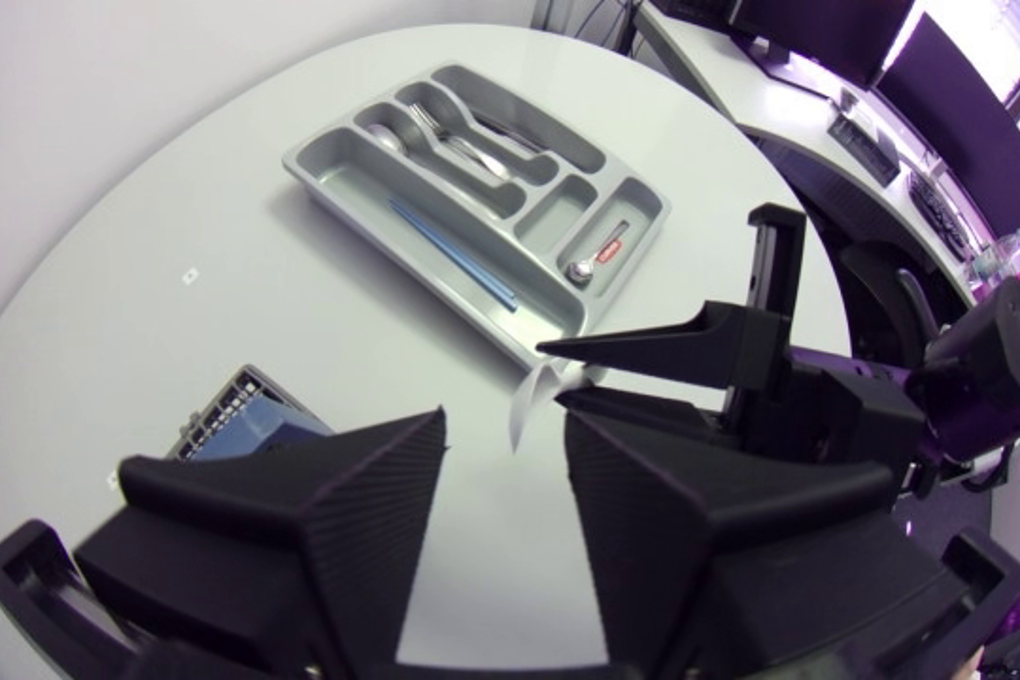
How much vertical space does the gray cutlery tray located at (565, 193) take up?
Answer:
5.7cm
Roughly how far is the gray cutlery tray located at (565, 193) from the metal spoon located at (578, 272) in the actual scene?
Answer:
10.6cm
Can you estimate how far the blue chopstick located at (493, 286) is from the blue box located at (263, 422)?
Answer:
29.6cm
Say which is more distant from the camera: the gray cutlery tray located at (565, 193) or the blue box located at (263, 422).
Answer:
the gray cutlery tray
